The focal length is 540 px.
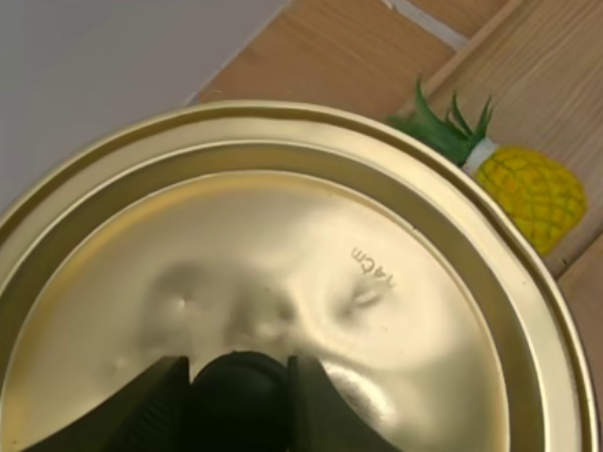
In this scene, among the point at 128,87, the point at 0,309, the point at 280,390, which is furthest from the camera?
the point at 128,87

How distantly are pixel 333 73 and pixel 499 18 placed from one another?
12.6 centimetres

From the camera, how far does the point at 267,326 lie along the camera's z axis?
0.142 metres

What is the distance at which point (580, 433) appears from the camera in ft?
0.411

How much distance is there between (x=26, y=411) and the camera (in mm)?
139

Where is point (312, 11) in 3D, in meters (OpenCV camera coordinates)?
(0.009, -0.177, 0.448)

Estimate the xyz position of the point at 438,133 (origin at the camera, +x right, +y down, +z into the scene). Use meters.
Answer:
(0.085, -0.057, 0.334)

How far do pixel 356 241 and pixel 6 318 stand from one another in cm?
9.6

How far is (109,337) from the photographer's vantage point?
0.141 meters

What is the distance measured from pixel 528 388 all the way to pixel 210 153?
0.104 metres

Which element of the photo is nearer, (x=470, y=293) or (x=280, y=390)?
(x=280, y=390)

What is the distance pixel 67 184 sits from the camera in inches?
5.77

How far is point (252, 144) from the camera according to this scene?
14.8 cm

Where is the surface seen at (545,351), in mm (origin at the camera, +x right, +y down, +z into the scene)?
(61, 31, 132)

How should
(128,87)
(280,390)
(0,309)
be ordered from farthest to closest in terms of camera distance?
(128,87), (0,309), (280,390)

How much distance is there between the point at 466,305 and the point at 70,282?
108 millimetres

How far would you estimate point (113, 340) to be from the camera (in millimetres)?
141

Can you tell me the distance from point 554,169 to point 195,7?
26.4 cm

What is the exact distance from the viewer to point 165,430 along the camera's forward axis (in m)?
0.103

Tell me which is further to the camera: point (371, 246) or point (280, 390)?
point (371, 246)

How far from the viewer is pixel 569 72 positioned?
0.378 metres

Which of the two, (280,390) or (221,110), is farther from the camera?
(221,110)
